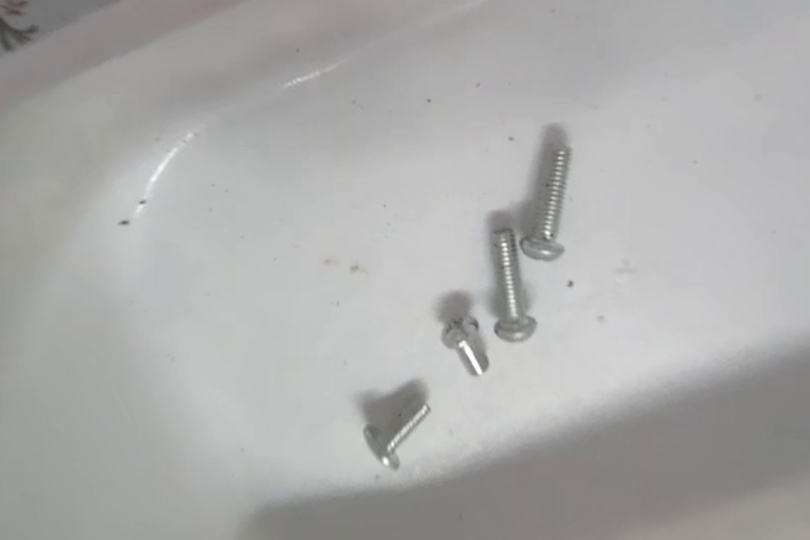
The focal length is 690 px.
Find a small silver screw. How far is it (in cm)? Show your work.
Pixel: (516, 326)
Edge pixels: (514, 231), (515, 341)
Size in pixels = √((515 - 514)² + (341 - 231)²) = 110 px
Real size ≈ 2.4 cm
Distance = focal length · real size / size in pixels = 690 · 2.4 / 110 = 15.1 cm
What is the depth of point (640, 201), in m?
0.148
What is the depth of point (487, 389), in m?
0.161
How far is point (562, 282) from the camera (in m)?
0.154
